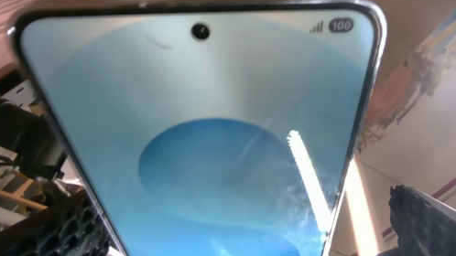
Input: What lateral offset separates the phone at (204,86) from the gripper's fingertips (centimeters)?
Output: 1.1 centimeters left
